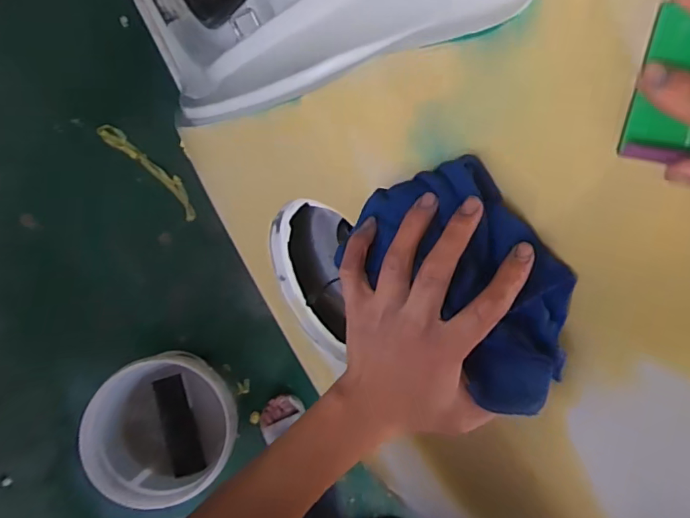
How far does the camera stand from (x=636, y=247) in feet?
0.971

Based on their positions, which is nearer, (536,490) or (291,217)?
(536,490)

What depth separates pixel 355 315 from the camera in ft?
1.143

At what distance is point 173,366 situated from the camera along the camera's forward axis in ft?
3.837

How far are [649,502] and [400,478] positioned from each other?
0.935ft

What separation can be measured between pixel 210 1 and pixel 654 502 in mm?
1153

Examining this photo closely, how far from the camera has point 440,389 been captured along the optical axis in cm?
33.6

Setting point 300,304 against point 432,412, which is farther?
point 300,304

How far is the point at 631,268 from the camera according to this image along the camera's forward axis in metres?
0.303

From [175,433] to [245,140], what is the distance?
0.817 meters

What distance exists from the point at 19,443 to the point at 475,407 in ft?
4.398

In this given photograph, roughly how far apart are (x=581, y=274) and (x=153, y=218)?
1509 millimetres

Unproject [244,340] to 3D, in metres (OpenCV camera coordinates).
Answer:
(-0.272, 0.222, 1.377)

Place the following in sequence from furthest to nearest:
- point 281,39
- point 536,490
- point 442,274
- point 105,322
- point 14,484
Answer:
point 105,322 → point 14,484 → point 281,39 → point 536,490 → point 442,274

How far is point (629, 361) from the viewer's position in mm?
326

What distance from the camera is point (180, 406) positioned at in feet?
3.881

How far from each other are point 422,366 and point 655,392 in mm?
158

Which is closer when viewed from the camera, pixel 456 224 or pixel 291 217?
pixel 456 224

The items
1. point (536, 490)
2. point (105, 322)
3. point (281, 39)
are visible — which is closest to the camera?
point (536, 490)

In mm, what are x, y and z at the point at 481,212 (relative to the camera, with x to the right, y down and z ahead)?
(91, -31, 325)

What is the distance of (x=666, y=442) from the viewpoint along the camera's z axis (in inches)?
13.12

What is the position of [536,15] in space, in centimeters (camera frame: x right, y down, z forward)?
(10.9, -13.9, 27.8)

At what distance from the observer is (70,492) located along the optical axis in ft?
4.146
